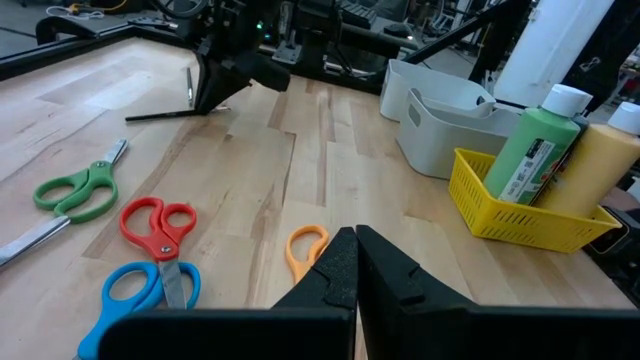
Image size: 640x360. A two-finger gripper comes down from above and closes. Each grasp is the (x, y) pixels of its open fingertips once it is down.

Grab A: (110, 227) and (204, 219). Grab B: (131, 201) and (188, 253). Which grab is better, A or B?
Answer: A

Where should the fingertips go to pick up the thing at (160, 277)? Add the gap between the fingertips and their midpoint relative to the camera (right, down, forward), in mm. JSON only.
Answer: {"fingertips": [[99, 225], [210, 230]], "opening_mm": 81, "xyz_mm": [-132, 36, 256]}

